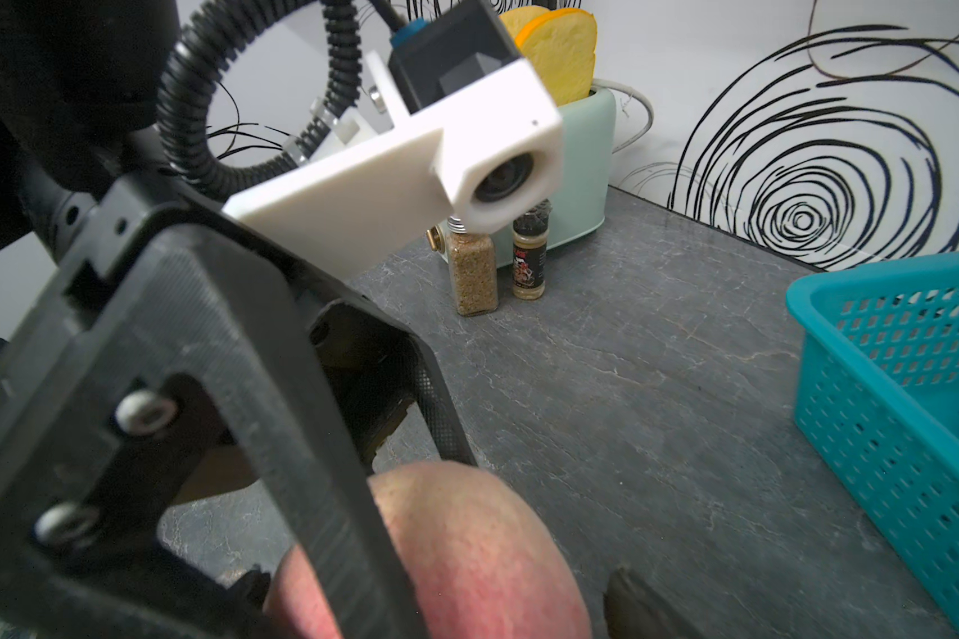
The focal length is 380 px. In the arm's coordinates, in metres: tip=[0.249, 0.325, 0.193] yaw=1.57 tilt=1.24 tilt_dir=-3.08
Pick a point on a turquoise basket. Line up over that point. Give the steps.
Turquoise basket: at (856, 417)
Spot straight below the gripper: (440, 548)
Offset right in the image: about 0.238 m
Offset up in the image: about 0.100 m
Image right, in the arm's axes = (cos(yaw), sin(yaw)) = (cos(1.57), sin(1.57)) = (0.001, 1.000)
Image up, in the arm's axes = (-sin(yaw), cos(yaw)) = (-1.000, 0.001)
Move = offset right * image right + offset up * image up = 0.238 * (0.001, 1.000) + 0.100 * (-1.000, 0.001) = (-0.100, 0.238) m
New position = tip + move = (0.249, 0.325) + (-0.100, 0.238) = (0.149, 0.563) m
Distance to move = sqrt((-0.100)^2 + 0.238^2) = 0.258 m
Lined up before moving (within 0.02 m)? 0.258 >= 0.02, so no
